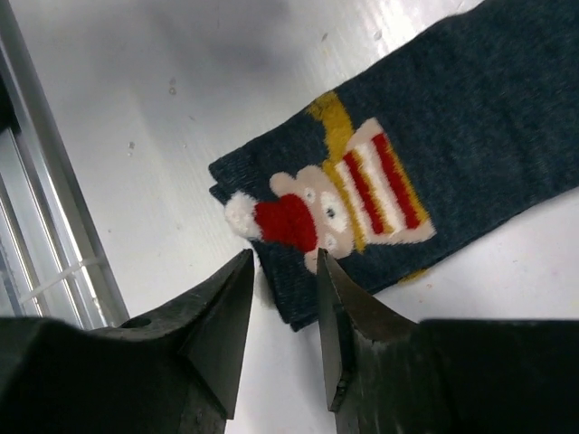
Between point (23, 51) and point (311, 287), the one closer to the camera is point (311, 287).
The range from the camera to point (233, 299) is 4.6 inches.
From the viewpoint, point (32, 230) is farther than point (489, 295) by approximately 3.1 inches.
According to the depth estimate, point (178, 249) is 7.4 inches from the camera.
